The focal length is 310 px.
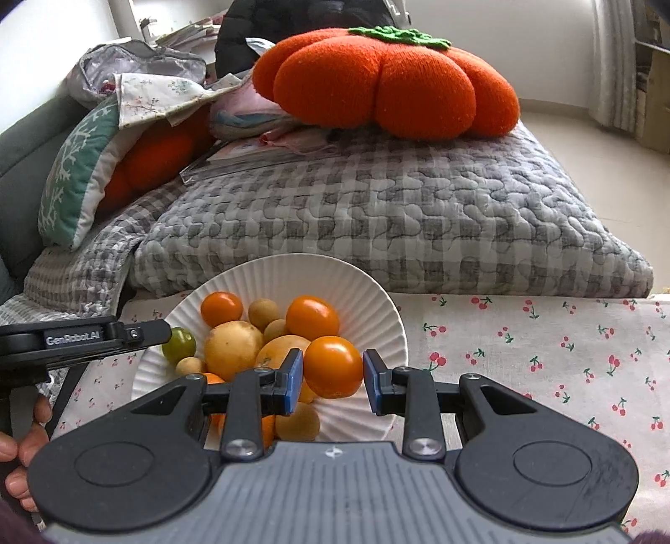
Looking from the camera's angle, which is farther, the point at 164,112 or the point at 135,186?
the point at 135,186

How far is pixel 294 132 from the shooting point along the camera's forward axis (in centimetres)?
42.7

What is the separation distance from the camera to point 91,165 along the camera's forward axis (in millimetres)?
354

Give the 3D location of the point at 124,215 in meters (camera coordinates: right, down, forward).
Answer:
(-0.324, -0.107, 0.396)

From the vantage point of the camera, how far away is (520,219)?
21.8cm

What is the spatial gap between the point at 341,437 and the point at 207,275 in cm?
23.1

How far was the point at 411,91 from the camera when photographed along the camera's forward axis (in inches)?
10.18

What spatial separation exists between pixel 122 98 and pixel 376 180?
0.468 m

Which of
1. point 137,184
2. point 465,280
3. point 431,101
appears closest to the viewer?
point 465,280

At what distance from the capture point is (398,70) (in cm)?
25.5

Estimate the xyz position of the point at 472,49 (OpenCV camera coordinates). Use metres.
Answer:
(0.896, -1.508, 1.420)

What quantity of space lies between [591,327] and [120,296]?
0.531 metres

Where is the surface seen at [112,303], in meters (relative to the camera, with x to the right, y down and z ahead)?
(-0.282, 0.025, 0.324)

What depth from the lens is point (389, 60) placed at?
264 millimetres

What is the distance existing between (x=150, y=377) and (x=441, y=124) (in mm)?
360

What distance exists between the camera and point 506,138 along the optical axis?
1.024 ft

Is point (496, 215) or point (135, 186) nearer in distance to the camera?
point (496, 215)

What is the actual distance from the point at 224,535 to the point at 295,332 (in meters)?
0.178

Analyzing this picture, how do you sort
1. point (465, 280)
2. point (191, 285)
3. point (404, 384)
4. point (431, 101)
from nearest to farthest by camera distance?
1. point (404, 384)
2. point (465, 280)
3. point (431, 101)
4. point (191, 285)

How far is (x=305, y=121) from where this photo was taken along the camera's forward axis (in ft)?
1.056

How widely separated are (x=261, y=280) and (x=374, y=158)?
0.176 m

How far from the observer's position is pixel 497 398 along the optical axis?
75mm

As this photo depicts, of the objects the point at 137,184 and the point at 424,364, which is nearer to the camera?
the point at 424,364
